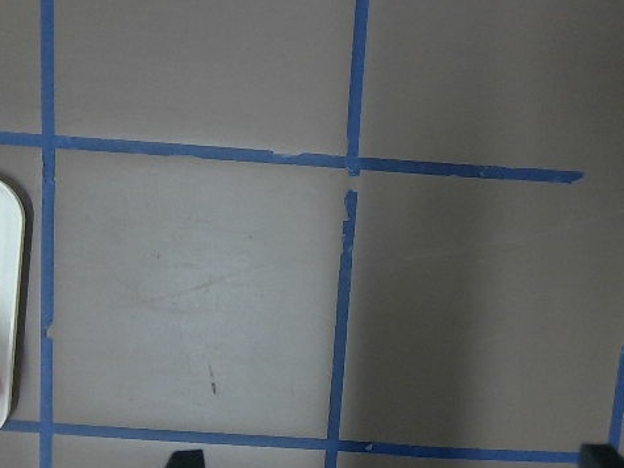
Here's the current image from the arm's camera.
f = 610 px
Relative to the camera, the spot at (227, 46) sits at a depth of 18.7 inches.
Seen from the camera, the spot at (505, 180) lies at a depth of 19.0 inches.
The photo places the spot at (80, 92) at a depth of 19.1 inches.
In camera coordinates, the spot at (70, 451) has a depth of 20.7 inches.
From where the picture was taken, the spot at (515, 303) is about 19.5 inches away.
The distance from the camera to the spot at (205, 145) is 19.2 inches.
The spot at (505, 180) lies at a distance from the spot at (70, 451) of about 16.9 inches.
